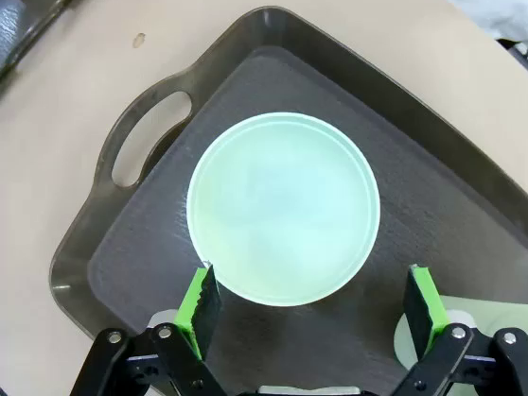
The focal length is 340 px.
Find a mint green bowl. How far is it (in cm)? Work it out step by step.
Pixel: (285, 204)
Edges: (282, 112), (282, 305)
Span in pixels = 305 - 112 = 193 px
Physical span ≈ 11.3 cm
Distance = focal length · physical span / span in pixels = 340 · 11.3 / 193 = 19.9 cm
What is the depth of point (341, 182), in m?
0.211
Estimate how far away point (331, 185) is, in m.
0.215
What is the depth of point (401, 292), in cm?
24.8
